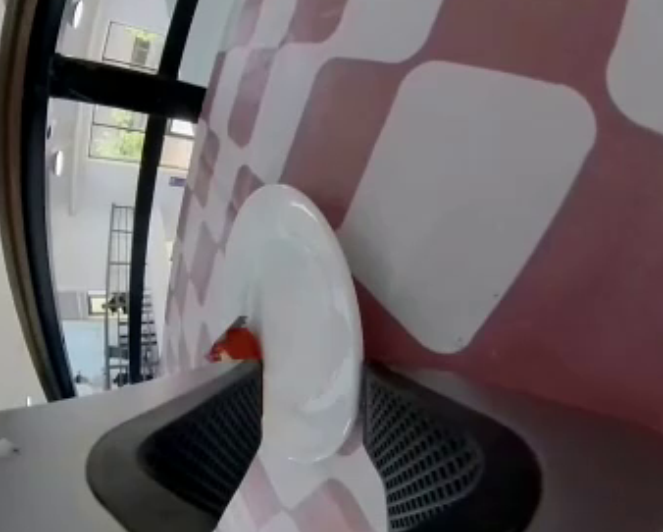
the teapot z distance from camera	no teapot in view
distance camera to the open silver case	not in view
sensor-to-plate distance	5 in
